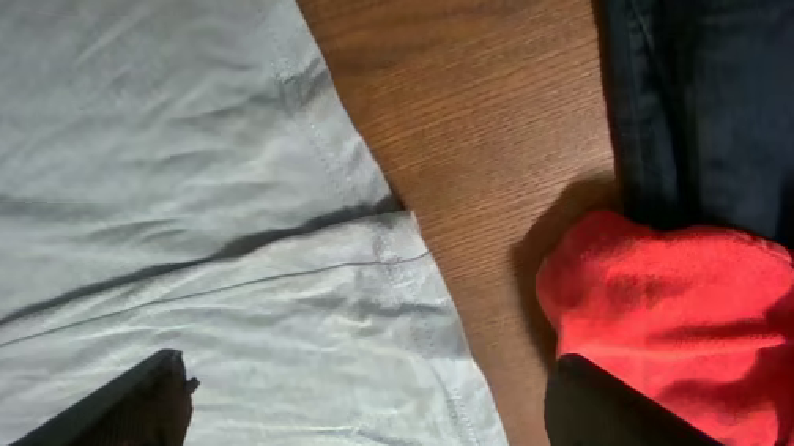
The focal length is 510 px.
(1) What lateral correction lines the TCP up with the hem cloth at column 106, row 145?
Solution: 11.3 cm left
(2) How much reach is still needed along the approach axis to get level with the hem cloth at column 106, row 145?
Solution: 13.4 cm
